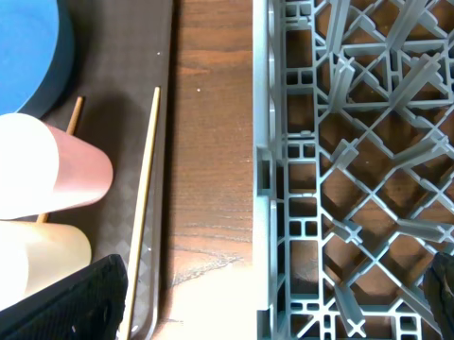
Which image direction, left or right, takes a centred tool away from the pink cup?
right
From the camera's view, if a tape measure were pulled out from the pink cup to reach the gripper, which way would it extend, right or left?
right
